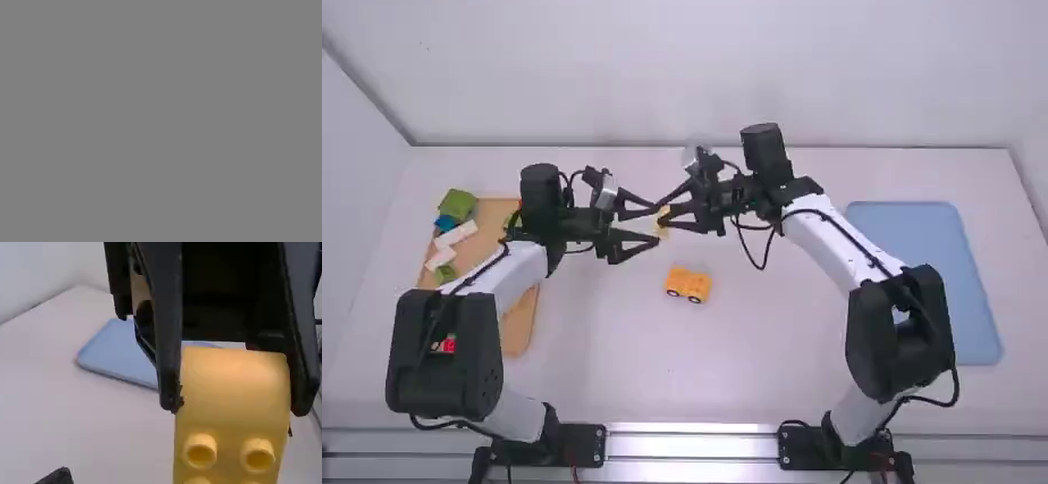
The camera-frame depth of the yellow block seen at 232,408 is three inches.
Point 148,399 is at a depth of twenty-two inches.
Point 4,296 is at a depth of twenty-six inches.
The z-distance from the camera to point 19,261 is twenty-seven inches.
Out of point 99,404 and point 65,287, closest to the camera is point 99,404.
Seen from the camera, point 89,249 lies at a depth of thirty-nine inches.
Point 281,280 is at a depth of four inches.
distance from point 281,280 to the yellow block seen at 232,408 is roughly two inches
